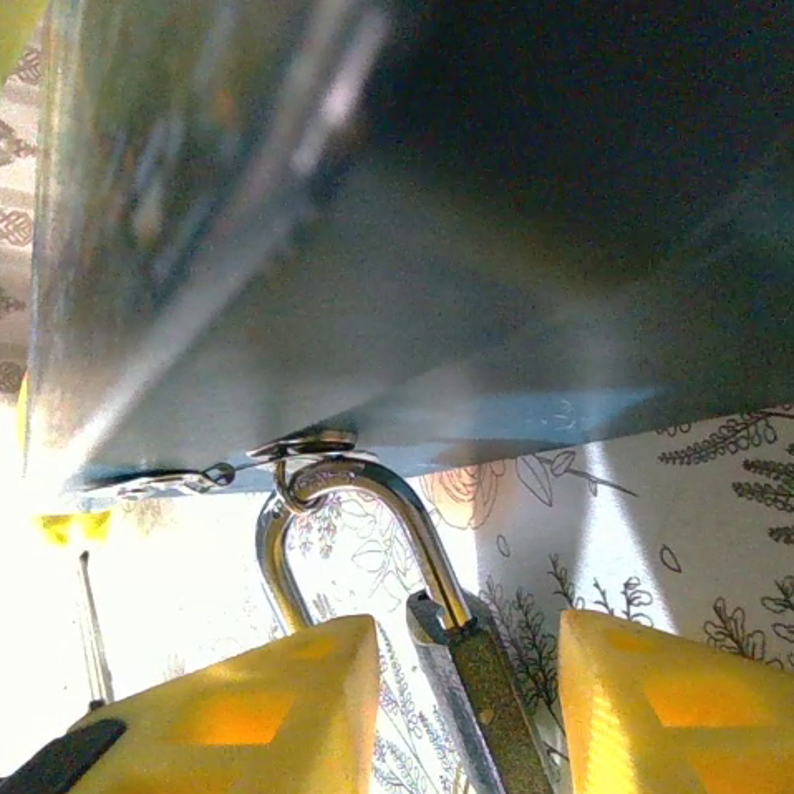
Q: Suppose each object is pasted where the other one was. Is the silver shackle at x=299, y=496 now to the right or left of the padlock at x=464, y=662?
A. left B. right
A: B
Q: To push the silver shackle at x=299, y=496 toward the padlock at x=464, y=662, which side of the silver shackle at x=299, y=496 does my hand go on, left or right, from the camera's view?
A. right B. left
A: B
